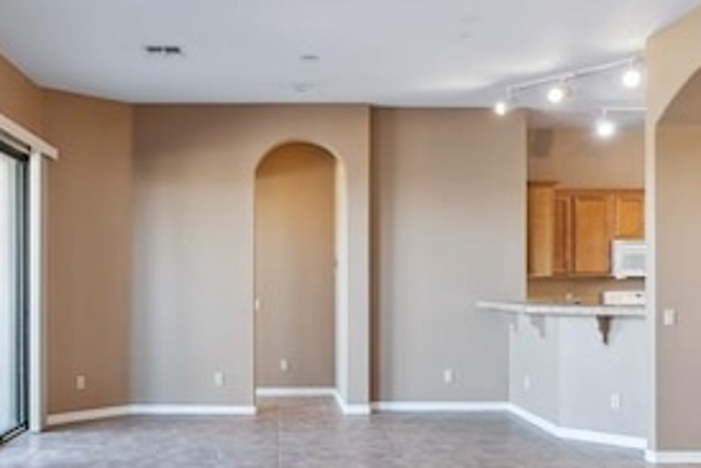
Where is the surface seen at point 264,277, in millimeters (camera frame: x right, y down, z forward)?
(-1060, 537, 9443)

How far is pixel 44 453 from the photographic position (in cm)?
571

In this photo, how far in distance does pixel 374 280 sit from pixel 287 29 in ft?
10.9

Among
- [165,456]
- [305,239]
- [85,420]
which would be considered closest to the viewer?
[165,456]

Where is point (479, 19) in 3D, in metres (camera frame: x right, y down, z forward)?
(0.83, -1.40, 5.36)

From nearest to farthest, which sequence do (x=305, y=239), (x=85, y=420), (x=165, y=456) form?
(x=165, y=456)
(x=85, y=420)
(x=305, y=239)

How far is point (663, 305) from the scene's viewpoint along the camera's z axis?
574 cm

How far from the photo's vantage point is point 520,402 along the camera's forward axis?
25.5 ft

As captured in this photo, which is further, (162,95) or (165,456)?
(162,95)

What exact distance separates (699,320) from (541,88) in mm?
2600

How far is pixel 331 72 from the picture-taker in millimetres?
6741

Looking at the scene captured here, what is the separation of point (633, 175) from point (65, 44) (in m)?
7.05

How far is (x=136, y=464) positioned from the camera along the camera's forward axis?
546cm

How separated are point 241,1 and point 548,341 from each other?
401 centimetres

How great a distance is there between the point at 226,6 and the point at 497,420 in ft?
15.2

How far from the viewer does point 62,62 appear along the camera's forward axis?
20.3 ft

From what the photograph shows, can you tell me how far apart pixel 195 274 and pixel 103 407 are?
1.58 metres

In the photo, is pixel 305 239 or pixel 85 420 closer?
pixel 85 420

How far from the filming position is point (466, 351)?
8.15 meters

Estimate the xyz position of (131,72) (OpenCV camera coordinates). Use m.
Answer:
(-1.86, -1.35, 6.56)

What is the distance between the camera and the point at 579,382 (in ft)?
21.8

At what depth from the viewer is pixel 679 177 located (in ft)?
19.1
